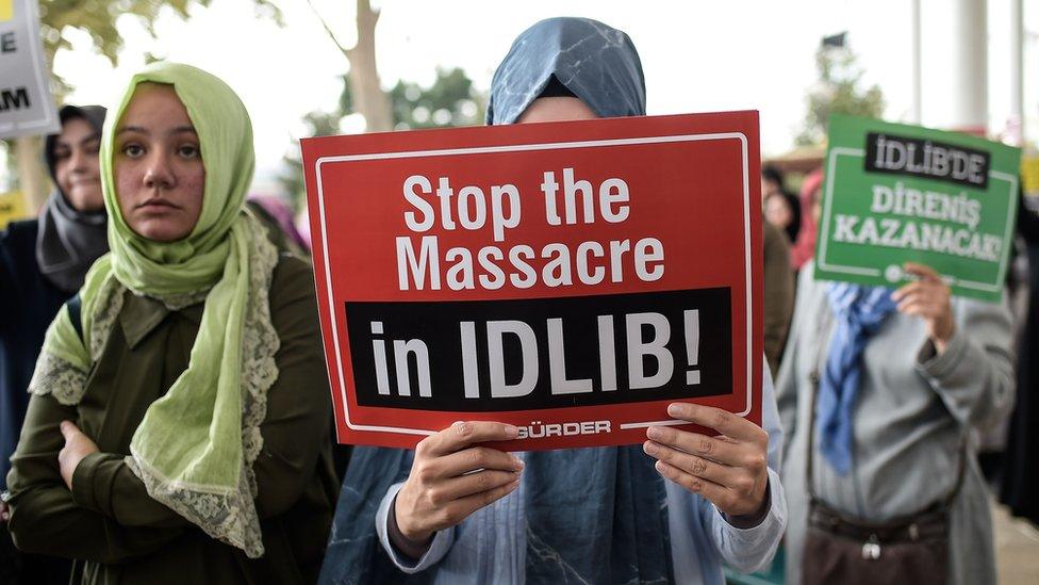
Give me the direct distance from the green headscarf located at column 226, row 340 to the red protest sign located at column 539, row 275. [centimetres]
Roughly 56 centimeters.
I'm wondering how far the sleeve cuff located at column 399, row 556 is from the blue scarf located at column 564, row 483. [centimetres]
Roughly 22 centimeters.
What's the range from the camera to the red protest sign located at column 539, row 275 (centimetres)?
Roughly 141 centimeters.
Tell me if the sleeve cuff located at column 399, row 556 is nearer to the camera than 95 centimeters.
No.
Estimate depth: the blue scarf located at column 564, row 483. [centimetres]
Roughly 158 centimeters.
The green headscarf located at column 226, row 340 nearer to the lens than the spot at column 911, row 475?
Yes.
